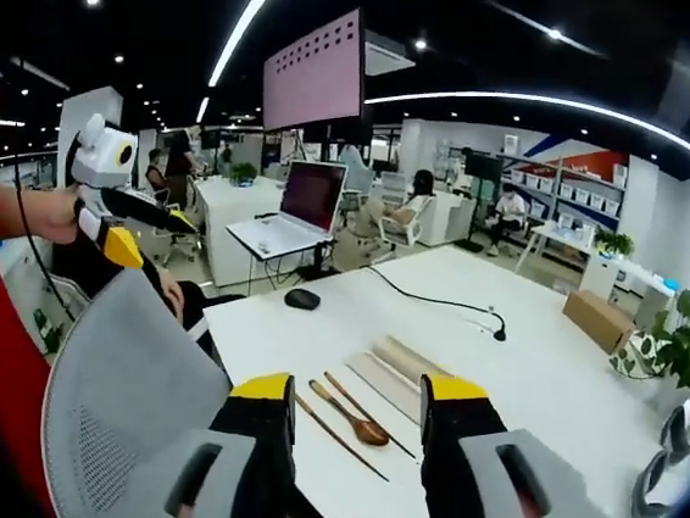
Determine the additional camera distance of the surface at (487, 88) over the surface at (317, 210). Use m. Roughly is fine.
Approximately 2.4 m.
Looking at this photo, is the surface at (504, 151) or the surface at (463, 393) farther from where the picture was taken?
The surface at (504, 151).
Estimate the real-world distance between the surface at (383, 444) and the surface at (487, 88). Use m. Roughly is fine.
Approximately 5.1 m.
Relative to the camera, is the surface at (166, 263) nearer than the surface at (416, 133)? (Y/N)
Y.
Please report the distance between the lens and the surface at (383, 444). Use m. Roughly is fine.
Approximately 0.3 m.
